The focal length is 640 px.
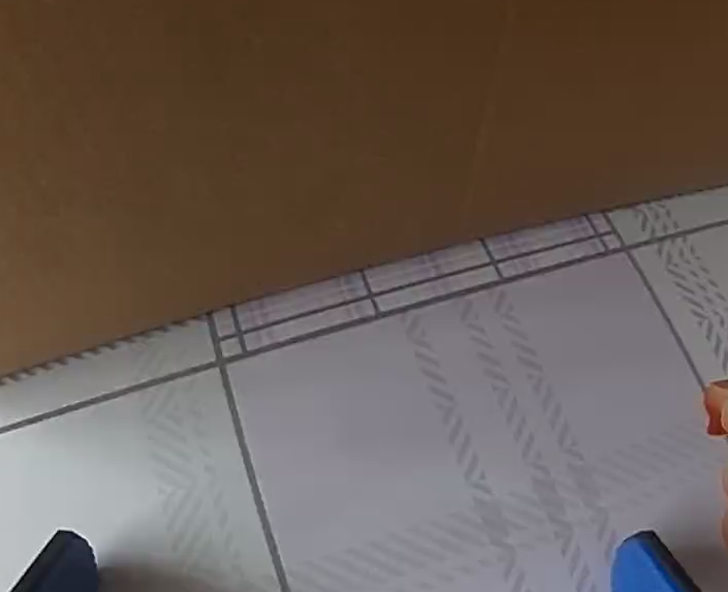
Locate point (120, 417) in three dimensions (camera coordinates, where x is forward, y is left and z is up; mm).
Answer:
(122, 50, -24)

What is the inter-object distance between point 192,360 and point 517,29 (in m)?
0.09

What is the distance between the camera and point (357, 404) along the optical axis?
0.12 meters

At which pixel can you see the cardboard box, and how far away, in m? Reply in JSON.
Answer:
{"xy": [244, 67], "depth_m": 0.082}

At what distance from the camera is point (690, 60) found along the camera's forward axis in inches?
4.19

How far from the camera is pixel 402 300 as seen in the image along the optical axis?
13.8 cm

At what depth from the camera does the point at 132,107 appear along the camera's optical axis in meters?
0.08

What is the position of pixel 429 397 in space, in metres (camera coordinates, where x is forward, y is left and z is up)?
(0.126, -0.013, -0.020)

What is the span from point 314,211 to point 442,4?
0.150 feet

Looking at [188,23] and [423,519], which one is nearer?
[188,23]

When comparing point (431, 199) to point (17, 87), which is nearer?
point (17, 87)

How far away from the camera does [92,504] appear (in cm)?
11.2

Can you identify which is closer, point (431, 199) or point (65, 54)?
point (65, 54)

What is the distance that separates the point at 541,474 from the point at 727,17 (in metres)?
0.10

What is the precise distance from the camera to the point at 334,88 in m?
0.09

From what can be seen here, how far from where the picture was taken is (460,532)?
4.40 inches

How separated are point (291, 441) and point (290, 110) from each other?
2.48 inches

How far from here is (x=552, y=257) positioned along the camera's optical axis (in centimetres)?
14.4
